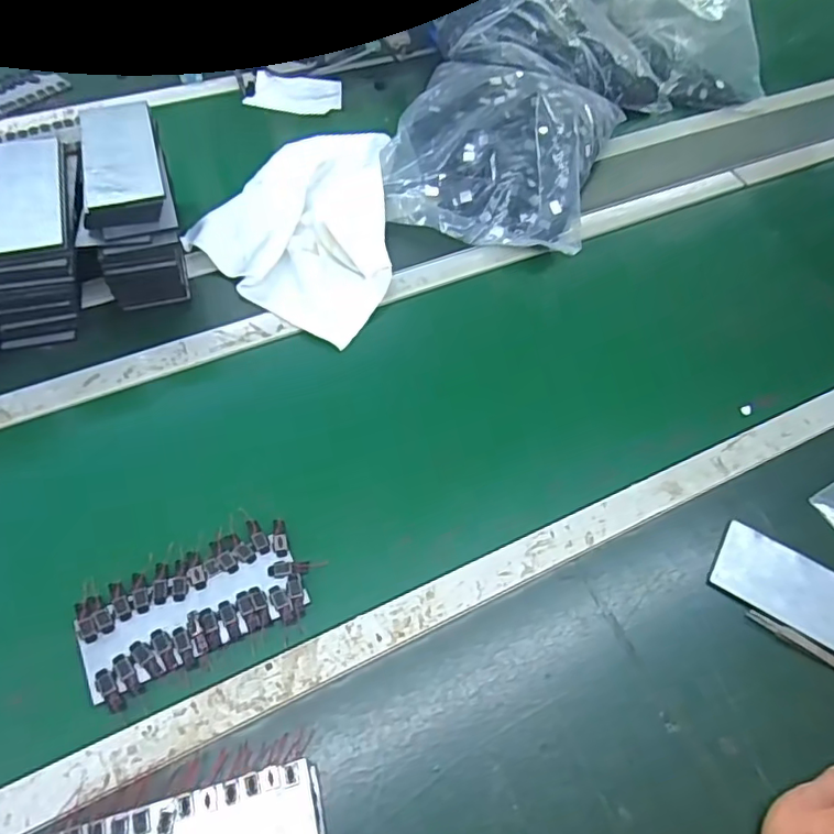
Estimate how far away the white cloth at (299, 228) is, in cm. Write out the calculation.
Edge pixels: (339, 134), (339, 350)
True span ≈ 30.2 cm
Span in the image = 350 − 134 = 216 px
Focal length ≈ 620 px
Distance from the camera = focal length × true span ÷ span in the image = 620 × 30.2 ÷ 216 = 86.7 cm
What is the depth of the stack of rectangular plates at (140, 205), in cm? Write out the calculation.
Edge pixels: (99, 106), (139, 310)
True span ≈ 25.8 cm
Span in the image = √((139 − 99)² + (310 − 106)²) = 208 px
Distance from the camera = focal length × true span ÷ span in the image = 620 × 25.8 ÷ 208 = 76.9 cm
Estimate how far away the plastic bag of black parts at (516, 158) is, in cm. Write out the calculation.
Edge pixels: (380, 153), (580, 208)
True span ≈ 31.0 cm
Span in the image = √((580 − 380)² + (208 − 153)²) = 207 px
Distance from the camera = focal length × true span ÷ span in the image = 620 × 31.0 ÷ 207 = 92.9 cm
